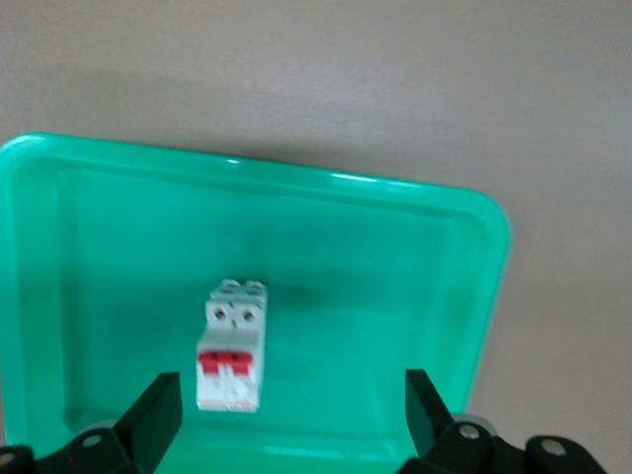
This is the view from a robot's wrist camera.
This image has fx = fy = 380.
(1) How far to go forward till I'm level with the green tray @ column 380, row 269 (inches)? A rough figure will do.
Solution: 5 inches.
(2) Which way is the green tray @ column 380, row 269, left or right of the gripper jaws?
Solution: Right.
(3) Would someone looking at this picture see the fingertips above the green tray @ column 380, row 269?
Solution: No.
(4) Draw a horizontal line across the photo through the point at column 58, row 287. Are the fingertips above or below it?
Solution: In the photo, the fingertips are below the point at column 58, row 287.
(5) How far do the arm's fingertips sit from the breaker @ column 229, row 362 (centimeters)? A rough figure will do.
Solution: 7 centimeters.
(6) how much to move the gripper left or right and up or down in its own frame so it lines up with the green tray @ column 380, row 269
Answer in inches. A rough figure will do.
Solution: Right: 2 inches, up: 1 inch.
